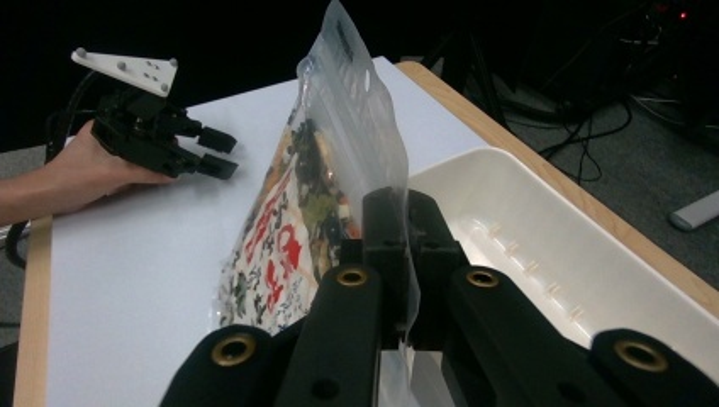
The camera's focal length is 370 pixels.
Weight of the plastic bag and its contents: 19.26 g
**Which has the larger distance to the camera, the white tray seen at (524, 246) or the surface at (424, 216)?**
white tray seen at (524, 246)

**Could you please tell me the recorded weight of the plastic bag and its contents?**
19.26 g

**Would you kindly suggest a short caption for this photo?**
Robot gripper holding a clear plastic bag

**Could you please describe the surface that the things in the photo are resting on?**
They are on a table with a white top and light wooden edges.

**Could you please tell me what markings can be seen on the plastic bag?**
The bag has red and black markings that look like brush-style writing.

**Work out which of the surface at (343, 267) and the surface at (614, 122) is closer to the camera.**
surface at (343, 267)

